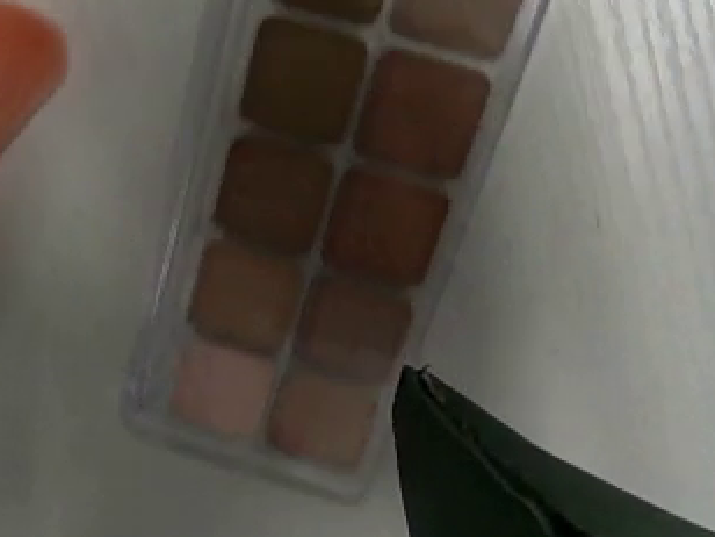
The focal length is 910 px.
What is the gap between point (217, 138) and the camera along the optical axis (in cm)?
16.1

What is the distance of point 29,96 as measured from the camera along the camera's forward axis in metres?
0.157

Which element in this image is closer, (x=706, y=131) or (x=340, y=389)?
(x=706, y=131)

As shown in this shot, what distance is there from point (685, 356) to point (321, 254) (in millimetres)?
66

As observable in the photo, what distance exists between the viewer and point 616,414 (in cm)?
17.5

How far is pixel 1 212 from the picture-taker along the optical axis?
0.171 m

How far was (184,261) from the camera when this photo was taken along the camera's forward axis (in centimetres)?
17.0

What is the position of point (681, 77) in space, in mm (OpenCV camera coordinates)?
(50, -30, 153)

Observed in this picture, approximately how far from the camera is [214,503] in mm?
191

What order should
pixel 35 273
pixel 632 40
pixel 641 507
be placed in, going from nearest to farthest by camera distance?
pixel 641 507, pixel 632 40, pixel 35 273

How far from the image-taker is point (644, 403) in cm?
17.3

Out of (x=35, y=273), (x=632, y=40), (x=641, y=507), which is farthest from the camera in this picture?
(x=35, y=273)

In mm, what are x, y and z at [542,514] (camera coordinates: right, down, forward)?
(18, 24, 91)

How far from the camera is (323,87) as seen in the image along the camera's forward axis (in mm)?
154

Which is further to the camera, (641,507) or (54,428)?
(54,428)

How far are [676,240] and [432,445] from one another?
0.062 metres

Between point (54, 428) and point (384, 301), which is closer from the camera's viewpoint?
point (384, 301)

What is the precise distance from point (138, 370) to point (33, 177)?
0.144 feet

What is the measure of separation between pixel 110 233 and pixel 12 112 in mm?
29

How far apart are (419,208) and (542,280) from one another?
0.026m

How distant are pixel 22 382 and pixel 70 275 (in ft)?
0.094

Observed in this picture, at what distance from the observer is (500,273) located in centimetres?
16.7

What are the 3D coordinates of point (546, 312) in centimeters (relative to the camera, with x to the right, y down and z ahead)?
(3.3, 0.8, 16.9)
